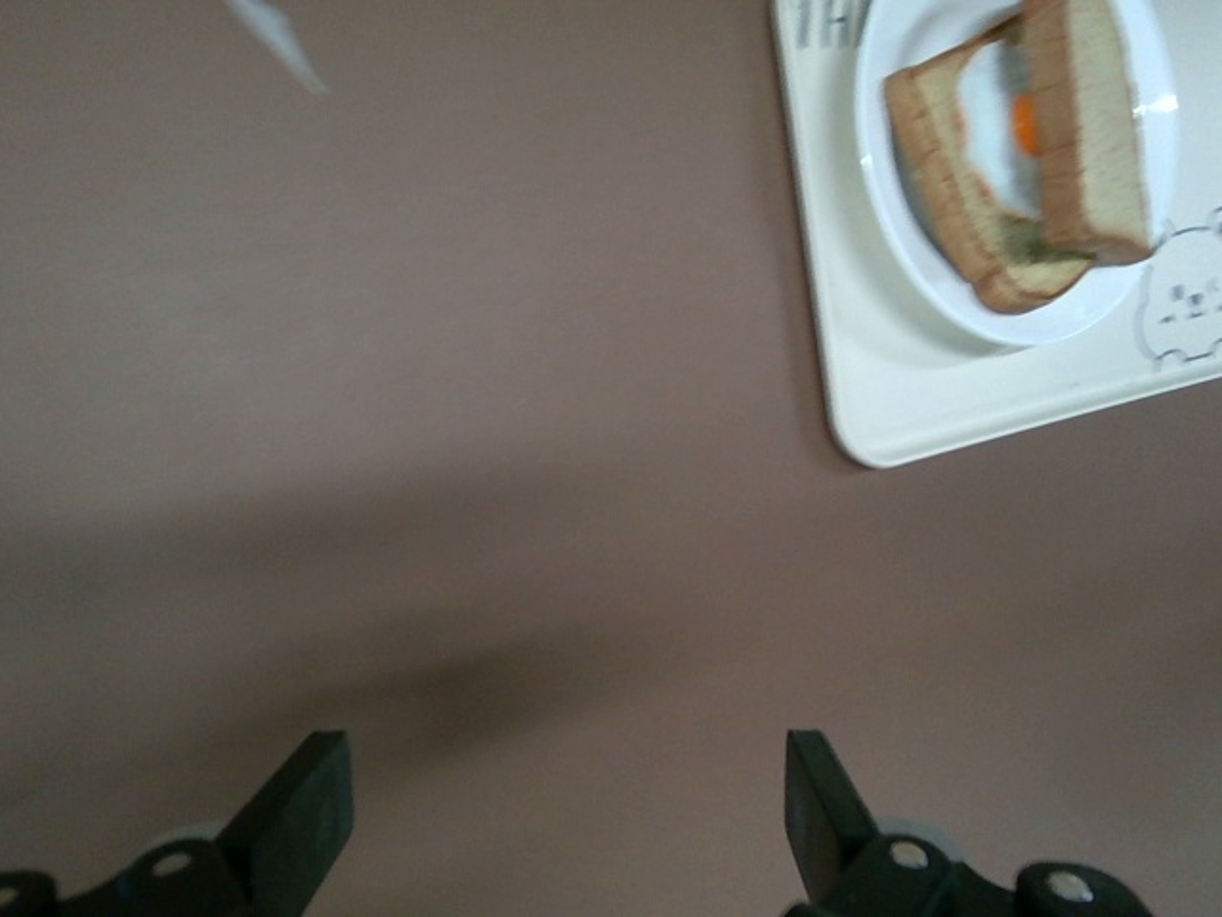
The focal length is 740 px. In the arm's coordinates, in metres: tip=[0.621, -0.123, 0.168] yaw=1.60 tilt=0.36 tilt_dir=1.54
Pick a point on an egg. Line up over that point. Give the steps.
Egg: pixel (995, 81)
Where the gripper would land: (456, 571)
Error right in the image ≈ 0.270 m
Error up in the image ≈ 0.228 m
Image right, in the arm's axes = (cos(yaw), sin(yaw)) = (cos(1.60), sin(1.60)) = (-0.029, 1.000)
Image up, in the arm's axes = (-sin(yaw), cos(yaw)) = (-1.000, -0.029)
Move = error right × image right + error up × image up = 0.270 × (-0.029, 1.000) + 0.228 × (-1.000, -0.029) = (-0.236, 0.263) m
New position = tip + move = (0.621, -0.123) + (-0.236, 0.263) = (0.385, 0.140) m
Length of the move = √((-0.236)² + 0.263²) = 0.353 m
Lined up before the move (within 0.02 m)? 0.353 ≥ 0.02, so no
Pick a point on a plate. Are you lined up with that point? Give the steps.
Plate: pixel (905, 33)
Where the gripper would land: (456, 571)
Error right in the image ≈ 0.240 m
Error up in the image ≈ 0.259 m
Image right, in the arm's axes = (cos(yaw), sin(yaw)) = (cos(1.60), sin(1.60)) = (-0.029, 1.000)
Image up, in the arm's axes = (-sin(yaw), cos(yaw)) = (-1.000, -0.029)
Move = error right × image right + error up × image up = 0.240 × (-0.029, 1.000) + 0.259 × (-1.000, -0.029) = (-0.266, 0.232) m
New position = tip + move = (0.621, -0.123) + (-0.266, 0.232) = (0.355, 0.109) m
Length of the move = √((-0.266)² + 0.232²) = 0.353 m
Lined up (within 0.02 m)? 0.353 ≥ 0.02, so no
